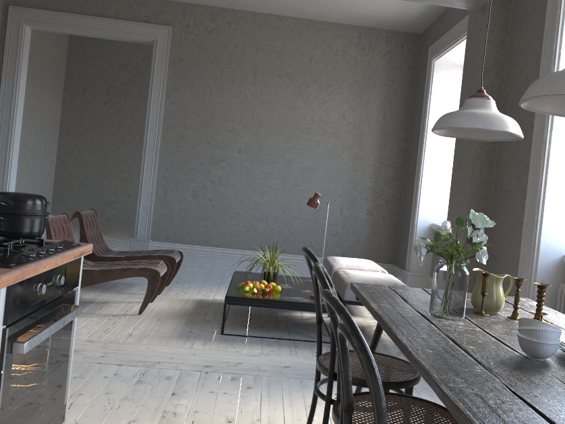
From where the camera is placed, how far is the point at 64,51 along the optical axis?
31.7ft

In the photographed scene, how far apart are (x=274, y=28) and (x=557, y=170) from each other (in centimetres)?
472

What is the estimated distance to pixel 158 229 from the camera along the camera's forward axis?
300 inches

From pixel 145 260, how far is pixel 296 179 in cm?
278

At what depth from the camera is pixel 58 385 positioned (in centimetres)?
219

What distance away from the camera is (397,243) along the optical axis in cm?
771

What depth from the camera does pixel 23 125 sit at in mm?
8466

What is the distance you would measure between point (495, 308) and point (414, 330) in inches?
23.5

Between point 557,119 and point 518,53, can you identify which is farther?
point 518,53

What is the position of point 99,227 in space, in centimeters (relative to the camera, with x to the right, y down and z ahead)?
(-185, 16, 620)

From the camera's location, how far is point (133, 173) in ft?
32.5

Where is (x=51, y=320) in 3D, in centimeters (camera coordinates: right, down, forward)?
(-76, 35, 203)

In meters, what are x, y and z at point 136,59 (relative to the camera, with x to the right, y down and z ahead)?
(-2.36, -2.47, 9.82)

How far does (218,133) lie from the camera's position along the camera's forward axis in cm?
758

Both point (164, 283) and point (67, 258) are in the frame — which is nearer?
point (67, 258)

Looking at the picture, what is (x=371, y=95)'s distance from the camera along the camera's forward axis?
7.61 metres

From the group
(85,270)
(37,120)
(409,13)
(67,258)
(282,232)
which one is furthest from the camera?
(37,120)

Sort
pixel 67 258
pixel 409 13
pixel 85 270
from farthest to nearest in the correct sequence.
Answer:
pixel 409 13 > pixel 85 270 > pixel 67 258

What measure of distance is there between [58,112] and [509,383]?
9471mm

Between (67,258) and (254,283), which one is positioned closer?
(67,258)

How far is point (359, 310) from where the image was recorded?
5.95m

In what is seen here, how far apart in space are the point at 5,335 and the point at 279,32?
21.2 feet

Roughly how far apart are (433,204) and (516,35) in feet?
8.84
